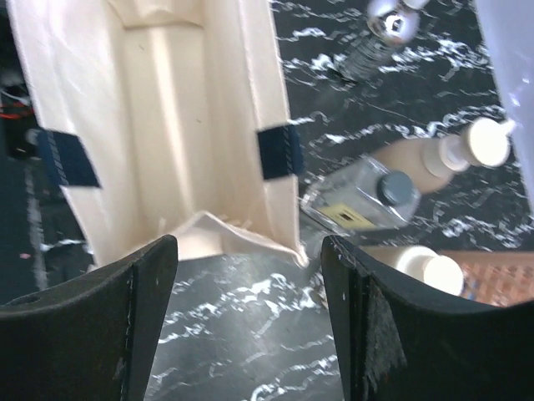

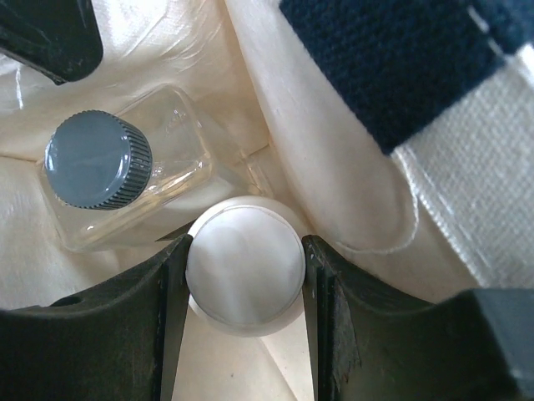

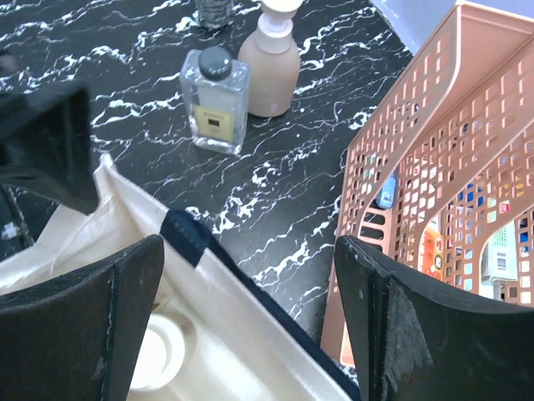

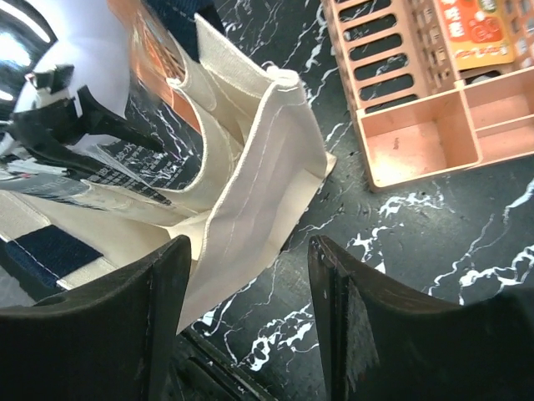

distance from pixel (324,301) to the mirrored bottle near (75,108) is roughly 9.6 cm
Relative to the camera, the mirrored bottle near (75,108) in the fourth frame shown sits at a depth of 8.2 cm.
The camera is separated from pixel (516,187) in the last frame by 32.7 cm.
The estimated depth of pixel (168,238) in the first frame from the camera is 13.6 cm.
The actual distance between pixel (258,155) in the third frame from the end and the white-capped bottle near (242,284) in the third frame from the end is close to 14.7 cm.
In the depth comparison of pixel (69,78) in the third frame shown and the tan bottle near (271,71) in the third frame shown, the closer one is the tan bottle near (271,71) in the third frame shown.
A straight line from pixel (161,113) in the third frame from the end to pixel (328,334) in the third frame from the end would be 10.1 cm long.
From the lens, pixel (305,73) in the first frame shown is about 51.3 cm away.
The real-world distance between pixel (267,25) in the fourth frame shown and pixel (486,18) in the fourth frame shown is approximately 23.2 cm.
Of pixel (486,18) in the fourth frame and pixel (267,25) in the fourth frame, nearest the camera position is pixel (486,18) in the fourth frame.
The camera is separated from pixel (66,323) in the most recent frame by 5.3 cm.
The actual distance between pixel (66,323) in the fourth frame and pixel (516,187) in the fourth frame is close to 39.6 cm.
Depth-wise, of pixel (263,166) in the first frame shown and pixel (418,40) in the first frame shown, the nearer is pixel (263,166) in the first frame shown.
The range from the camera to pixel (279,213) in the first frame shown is 22.5 cm.
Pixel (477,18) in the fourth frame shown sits 31.2 cm from the camera.
